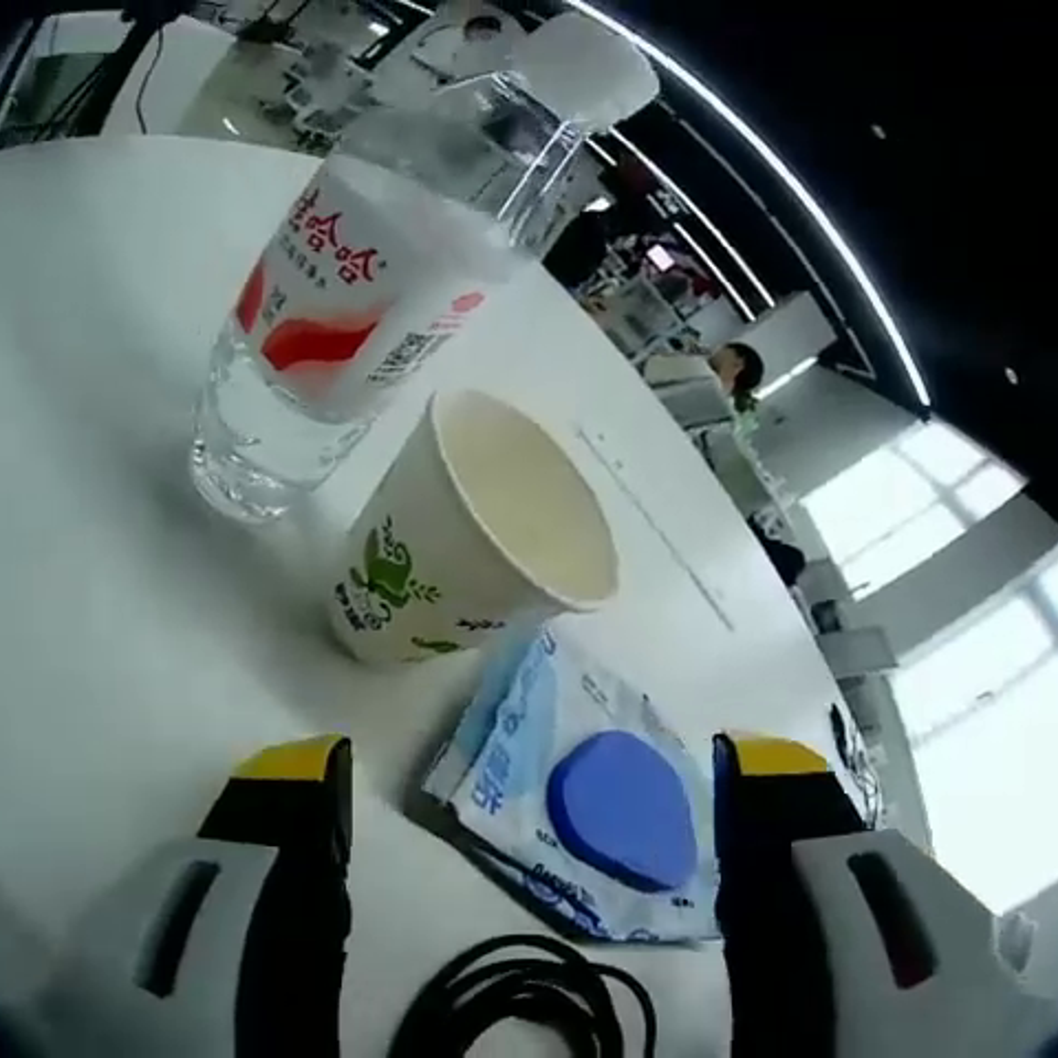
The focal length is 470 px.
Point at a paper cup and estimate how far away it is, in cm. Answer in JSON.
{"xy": [479, 530], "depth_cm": 10.2}
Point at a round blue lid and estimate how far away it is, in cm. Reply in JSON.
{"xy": [589, 799], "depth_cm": 17.8}
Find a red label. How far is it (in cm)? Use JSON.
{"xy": [331, 298], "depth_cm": 8.6}
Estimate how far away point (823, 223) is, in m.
2.520
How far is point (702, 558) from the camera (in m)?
0.540
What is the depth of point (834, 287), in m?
3.592
